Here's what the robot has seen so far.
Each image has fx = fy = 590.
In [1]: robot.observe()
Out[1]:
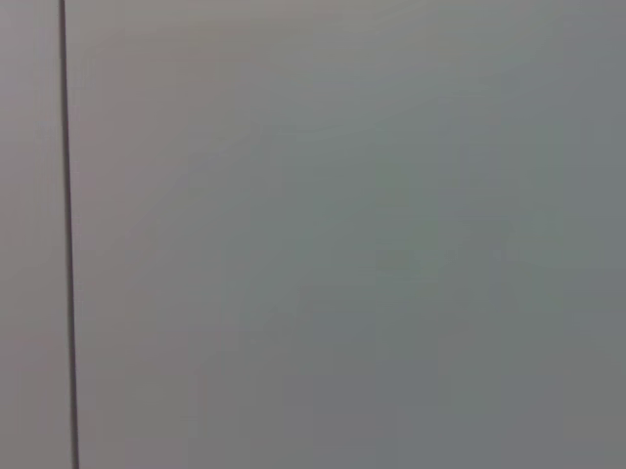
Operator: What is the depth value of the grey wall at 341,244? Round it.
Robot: That's 0.36 metres.
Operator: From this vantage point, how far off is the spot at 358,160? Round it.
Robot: 0.36 metres or so.
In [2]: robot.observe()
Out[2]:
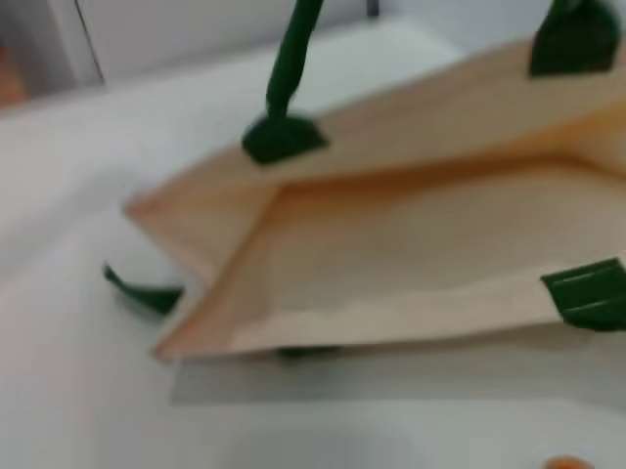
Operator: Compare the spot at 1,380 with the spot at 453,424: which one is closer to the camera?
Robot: The spot at 453,424.
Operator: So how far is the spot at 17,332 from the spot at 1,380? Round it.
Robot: Roughly 0.04 metres in a straight line.
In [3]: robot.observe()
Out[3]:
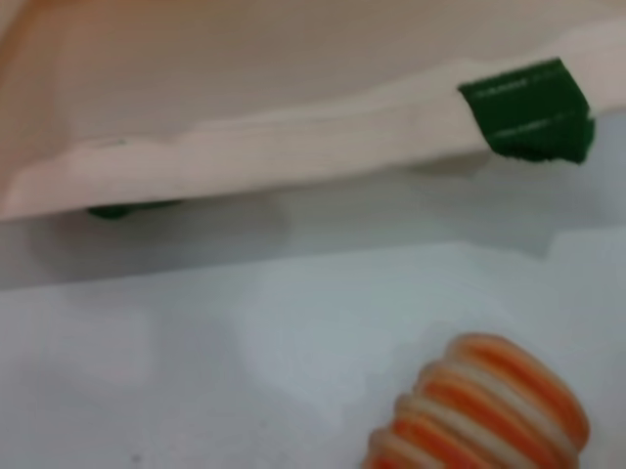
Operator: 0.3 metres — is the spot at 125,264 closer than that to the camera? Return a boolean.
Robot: true
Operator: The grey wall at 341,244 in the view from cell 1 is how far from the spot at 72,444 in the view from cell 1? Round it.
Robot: I get 0.22 metres.
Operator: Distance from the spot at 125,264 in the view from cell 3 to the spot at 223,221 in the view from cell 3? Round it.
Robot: They're about 0.04 metres apart.
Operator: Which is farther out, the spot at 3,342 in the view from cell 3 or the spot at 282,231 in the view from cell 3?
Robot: Farther: the spot at 282,231 in the view from cell 3
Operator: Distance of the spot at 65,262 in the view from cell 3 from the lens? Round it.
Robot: Somewhere near 0.22 metres.
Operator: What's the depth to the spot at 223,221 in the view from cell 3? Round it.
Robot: Roughly 0.24 metres.
